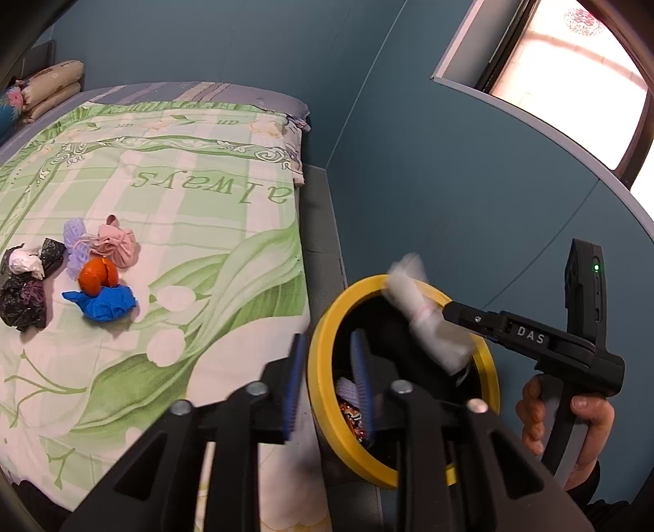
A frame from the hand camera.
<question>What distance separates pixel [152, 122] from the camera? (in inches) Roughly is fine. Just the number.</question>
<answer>20</answer>
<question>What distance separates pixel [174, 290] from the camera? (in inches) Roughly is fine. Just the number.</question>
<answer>11</answer>
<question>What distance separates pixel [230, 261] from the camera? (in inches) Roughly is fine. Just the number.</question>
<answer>13</answer>
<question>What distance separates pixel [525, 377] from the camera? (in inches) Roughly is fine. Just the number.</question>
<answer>12</answer>
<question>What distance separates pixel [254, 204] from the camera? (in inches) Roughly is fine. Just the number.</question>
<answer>17</answer>
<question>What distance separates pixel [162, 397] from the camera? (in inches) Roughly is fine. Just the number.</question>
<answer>8</answer>
